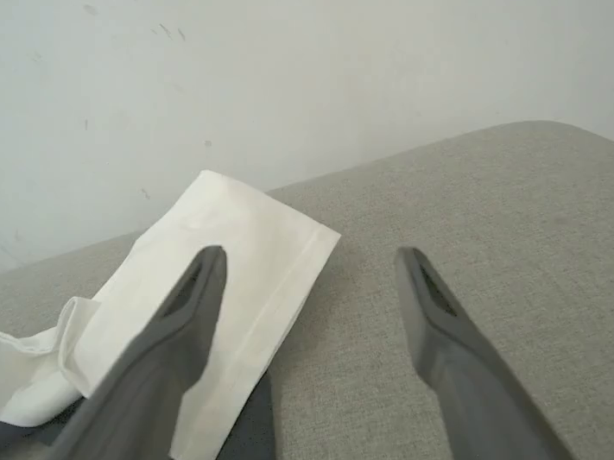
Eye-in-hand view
From the camera's viewpoint, the closer of the point at column 186, row 324 and the point at column 225, row 27 is the point at column 186, row 324.
From the camera's viewpoint, the closer of the point at column 167, row 229 and the point at column 47, row 308 is the point at column 167, row 229.
From the camera's viewpoint, the closer of the point at column 482, row 384 and the point at column 35, row 16 is the point at column 482, row 384.
The distance between the lens and the point at column 195, row 324 is 8.5cm.
The distance of the point at column 167, row 229 from the point at column 195, row 324 is about 22.7cm.
